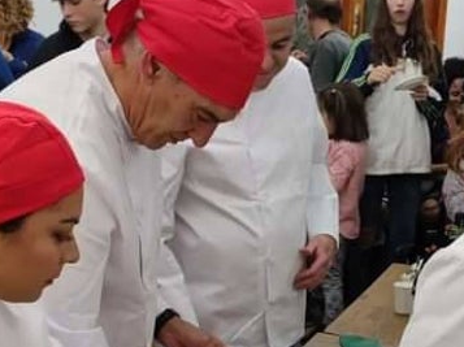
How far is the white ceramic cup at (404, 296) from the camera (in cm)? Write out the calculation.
Endpoints: (403, 280), (403, 315)
Real span: about 10.3 cm
Span in pixels = 315 - 280 = 35 px
Focal length: about 840 px
Distance from the camera = focal length * real span / span in pixels = 840 * 10.3 / 35 = 247.2 cm
